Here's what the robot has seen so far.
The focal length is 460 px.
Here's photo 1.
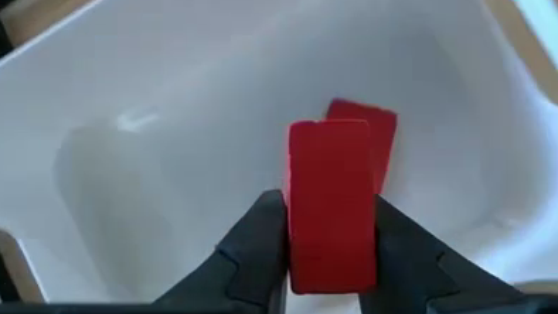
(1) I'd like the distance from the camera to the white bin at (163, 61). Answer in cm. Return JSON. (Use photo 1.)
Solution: {"value_cm": 20.3}
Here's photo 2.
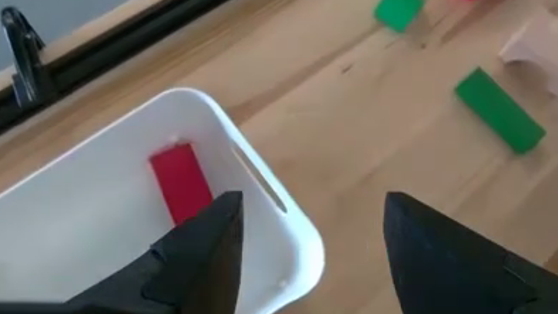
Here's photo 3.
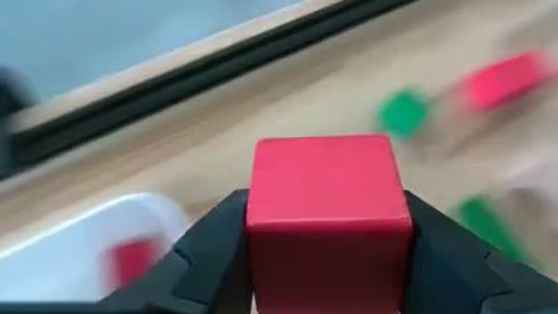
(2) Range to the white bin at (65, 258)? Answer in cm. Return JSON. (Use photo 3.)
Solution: {"value_cm": 28.1}
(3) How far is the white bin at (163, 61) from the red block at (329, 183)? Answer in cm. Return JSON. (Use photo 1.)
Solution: {"value_cm": 14.3}
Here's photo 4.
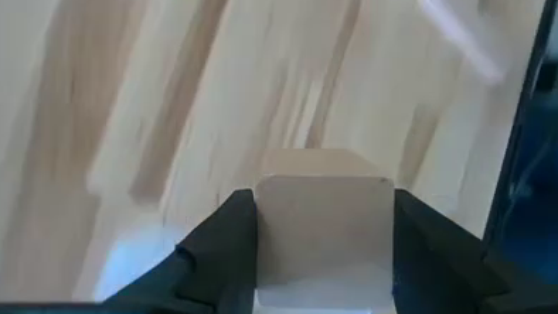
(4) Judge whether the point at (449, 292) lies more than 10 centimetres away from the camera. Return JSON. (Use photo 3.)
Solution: {"value": false}
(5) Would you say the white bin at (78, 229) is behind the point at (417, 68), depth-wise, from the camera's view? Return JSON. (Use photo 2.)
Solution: {"value": false}
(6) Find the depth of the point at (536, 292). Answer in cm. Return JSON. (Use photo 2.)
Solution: {"value_cm": 6.3}
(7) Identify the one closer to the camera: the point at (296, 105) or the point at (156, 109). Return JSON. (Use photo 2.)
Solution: {"value": "point at (156, 109)"}
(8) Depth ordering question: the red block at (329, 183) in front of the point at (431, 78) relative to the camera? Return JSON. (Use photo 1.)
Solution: {"value": true}
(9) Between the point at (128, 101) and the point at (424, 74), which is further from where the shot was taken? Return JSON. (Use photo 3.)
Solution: {"value": "point at (424, 74)"}
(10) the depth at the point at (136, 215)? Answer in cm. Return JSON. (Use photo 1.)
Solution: {"value_cm": 21.9}
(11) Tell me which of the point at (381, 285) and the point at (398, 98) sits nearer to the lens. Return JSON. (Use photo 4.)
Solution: {"value": "point at (381, 285)"}
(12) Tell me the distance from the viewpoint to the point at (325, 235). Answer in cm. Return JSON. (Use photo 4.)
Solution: {"value_cm": 9.8}
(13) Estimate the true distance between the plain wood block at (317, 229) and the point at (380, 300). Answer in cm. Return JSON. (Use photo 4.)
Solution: {"value_cm": 2.1}
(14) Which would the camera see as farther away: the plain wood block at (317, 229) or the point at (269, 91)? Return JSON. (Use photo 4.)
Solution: {"value": "point at (269, 91)"}
